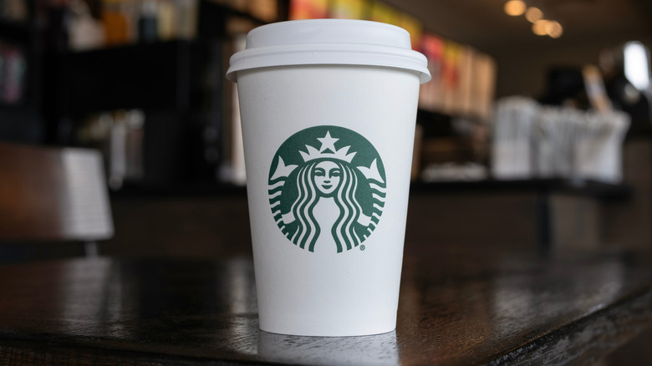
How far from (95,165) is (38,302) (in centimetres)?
105

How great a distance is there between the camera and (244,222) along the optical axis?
2.60 metres

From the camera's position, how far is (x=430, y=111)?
15.9ft

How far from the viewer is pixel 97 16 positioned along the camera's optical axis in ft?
12.5

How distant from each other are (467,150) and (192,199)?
10.6 feet

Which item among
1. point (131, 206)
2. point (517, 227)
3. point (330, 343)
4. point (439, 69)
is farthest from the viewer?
point (439, 69)

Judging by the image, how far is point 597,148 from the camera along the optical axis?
2.48 meters

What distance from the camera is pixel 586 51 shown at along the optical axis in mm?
6562

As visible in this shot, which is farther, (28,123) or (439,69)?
(439,69)

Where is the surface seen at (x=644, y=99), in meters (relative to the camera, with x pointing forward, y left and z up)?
(3.20, -1.49, 0.39)

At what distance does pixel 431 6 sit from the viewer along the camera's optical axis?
5.93 meters

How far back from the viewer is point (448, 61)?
5.37 meters

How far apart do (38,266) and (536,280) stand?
691 mm

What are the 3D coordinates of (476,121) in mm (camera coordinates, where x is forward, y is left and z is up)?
(5609, -1231, 504)

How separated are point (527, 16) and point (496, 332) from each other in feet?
18.0

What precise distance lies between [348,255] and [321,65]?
12 cm

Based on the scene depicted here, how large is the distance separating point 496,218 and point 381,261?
183 centimetres

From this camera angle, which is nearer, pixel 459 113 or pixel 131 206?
pixel 131 206

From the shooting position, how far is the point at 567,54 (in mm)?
6660

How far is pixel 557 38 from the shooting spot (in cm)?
662

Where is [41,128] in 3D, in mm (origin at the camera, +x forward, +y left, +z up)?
(3355, 1397, 269)

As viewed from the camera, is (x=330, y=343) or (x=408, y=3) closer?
(x=330, y=343)

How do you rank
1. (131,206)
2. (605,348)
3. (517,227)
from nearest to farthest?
1. (605,348)
2. (517,227)
3. (131,206)
